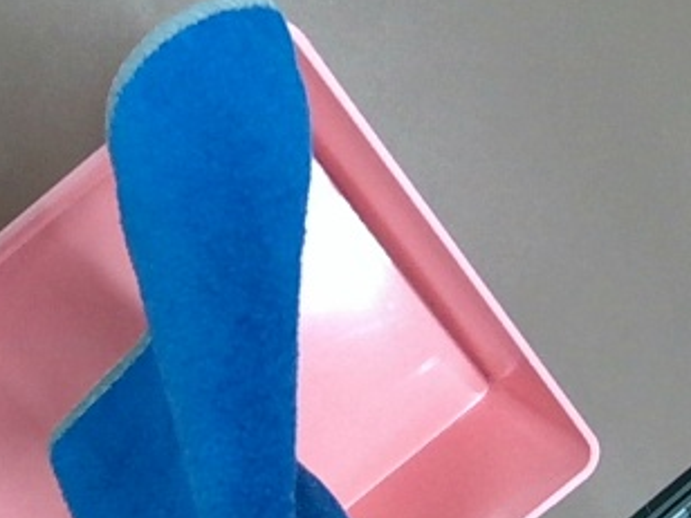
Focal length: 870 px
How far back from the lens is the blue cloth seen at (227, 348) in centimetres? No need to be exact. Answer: The camera is 14 centimetres from the blue cloth seen at (227, 348).
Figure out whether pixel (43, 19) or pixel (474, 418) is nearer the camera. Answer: That's pixel (43, 19).
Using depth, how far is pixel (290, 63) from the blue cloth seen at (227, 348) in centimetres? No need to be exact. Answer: It's about 6 centimetres.
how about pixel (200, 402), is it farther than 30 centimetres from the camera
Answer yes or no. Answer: No
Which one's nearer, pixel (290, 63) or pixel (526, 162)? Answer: Pixel (290, 63) is closer.
